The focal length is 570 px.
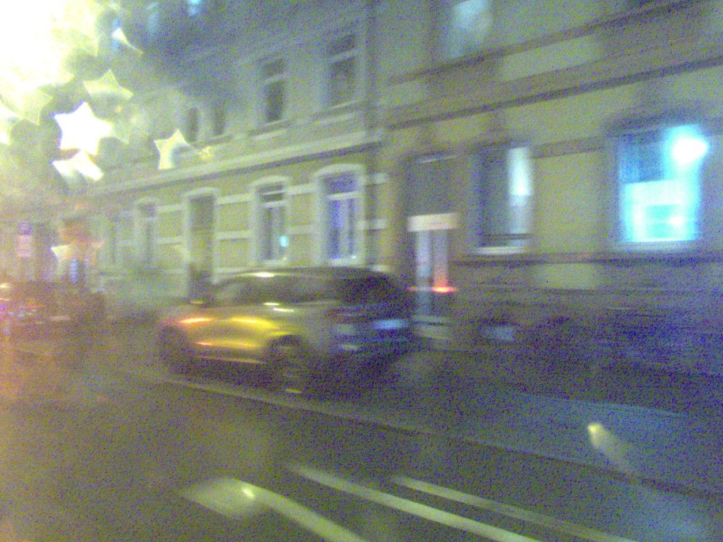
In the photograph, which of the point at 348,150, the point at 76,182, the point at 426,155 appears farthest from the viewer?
the point at 76,182

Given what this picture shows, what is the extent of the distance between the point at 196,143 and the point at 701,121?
13.2 meters

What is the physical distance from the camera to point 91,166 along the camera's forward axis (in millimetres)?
20942

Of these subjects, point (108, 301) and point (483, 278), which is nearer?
point (483, 278)

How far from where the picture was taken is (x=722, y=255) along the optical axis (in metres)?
8.46

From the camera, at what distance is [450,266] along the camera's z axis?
1159 cm

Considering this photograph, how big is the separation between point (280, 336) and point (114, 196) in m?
14.7

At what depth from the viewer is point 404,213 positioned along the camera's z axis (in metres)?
12.3

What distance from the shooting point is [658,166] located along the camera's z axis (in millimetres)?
9378

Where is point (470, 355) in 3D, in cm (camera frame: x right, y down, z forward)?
(199, 150, 1061)

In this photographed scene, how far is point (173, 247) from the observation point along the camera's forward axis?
1751 cm

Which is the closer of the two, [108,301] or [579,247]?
[579,247]

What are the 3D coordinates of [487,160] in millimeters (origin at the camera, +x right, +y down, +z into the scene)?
(2516, -2152, 11551)

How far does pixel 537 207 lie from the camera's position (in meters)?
10.2

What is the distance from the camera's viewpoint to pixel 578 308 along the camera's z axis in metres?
9.69

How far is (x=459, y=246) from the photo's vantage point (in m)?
11.2

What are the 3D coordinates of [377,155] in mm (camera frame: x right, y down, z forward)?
(343, -2445, 12512)

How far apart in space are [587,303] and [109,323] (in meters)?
15.3

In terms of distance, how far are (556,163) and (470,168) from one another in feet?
5.63

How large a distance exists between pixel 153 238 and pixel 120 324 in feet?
9.57

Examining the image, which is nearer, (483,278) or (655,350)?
(655,350)

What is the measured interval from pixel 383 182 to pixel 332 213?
78.0 inches

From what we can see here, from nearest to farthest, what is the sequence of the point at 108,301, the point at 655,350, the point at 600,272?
the point at 655,350 < the point at 600,272 < the point at 108,301
